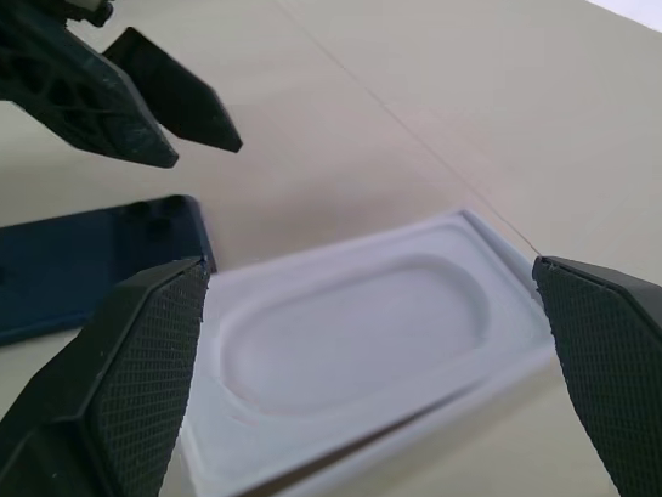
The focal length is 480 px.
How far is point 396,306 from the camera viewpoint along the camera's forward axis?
0.727 ft

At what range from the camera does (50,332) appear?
214 millimetres

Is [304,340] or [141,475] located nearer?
[141,475]

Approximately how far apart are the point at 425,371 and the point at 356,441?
0.134ft

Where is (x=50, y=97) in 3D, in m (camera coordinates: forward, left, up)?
(0.161, 0.096, 0.052)

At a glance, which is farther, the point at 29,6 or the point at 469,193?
the point at 469,193

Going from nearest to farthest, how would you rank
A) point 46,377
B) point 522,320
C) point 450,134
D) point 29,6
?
point 46,377
point 29,6
point 522,320
point 450,134

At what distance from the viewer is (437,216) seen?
10.66 inches

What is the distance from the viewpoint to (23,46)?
0.152m

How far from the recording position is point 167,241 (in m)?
0.250

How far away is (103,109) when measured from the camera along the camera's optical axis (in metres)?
0.161

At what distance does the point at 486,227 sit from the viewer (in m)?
0.264

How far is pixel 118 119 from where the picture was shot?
6.42 inches

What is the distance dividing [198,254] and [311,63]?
9.76 inches

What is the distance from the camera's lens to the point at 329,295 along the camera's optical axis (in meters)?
0.226

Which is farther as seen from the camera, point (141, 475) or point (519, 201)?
point (519, 201)

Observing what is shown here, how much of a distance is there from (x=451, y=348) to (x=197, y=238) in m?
0.138

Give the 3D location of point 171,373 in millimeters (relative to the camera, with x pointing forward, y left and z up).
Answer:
(79, 26, -21)

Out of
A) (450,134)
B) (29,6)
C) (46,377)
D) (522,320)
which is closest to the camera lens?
(46,377)

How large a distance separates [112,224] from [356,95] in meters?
0.214

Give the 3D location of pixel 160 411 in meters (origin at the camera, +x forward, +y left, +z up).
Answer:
(0.074, 0.026, -0.025)

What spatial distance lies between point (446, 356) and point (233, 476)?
9.6cm

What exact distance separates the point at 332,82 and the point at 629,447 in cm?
36.9
